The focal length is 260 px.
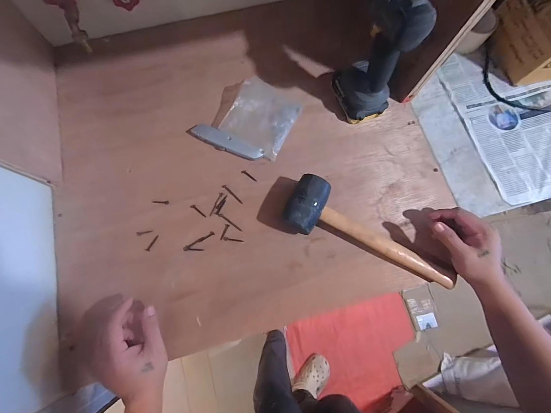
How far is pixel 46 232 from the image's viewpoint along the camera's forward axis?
452 millimetres

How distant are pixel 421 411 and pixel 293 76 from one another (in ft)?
4.268

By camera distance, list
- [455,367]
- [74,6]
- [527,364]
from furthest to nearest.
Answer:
[455,367] > [74,6] > [527,364]

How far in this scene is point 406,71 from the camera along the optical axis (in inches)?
19.05

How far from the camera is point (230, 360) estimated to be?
1237mm

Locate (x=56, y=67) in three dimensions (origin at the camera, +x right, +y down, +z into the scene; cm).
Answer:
(-47.1, -29.9, 55.8)

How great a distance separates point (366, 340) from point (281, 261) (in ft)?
3.477

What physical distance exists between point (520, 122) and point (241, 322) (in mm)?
675

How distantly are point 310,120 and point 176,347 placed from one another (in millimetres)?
482

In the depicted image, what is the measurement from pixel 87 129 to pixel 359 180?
54.7 cm

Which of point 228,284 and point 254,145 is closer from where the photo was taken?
point 228,284

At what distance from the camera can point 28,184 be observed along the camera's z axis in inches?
16.86

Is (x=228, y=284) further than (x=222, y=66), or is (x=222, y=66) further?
(x=222, y=66)

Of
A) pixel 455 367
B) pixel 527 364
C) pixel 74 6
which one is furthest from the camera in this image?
pixel 455 367

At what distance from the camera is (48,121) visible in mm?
491

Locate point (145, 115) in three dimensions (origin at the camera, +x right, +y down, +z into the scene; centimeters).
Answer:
(-26.9, -18.8, 53.4)

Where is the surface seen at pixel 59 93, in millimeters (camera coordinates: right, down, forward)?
(-449, -236, 537)

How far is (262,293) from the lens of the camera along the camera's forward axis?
0.448 meters

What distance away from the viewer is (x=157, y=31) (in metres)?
0.572

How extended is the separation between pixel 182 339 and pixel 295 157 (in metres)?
0.379

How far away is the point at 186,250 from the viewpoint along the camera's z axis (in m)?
0.462

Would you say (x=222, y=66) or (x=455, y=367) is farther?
(x=455, y=367)

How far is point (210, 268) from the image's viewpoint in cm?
45.3
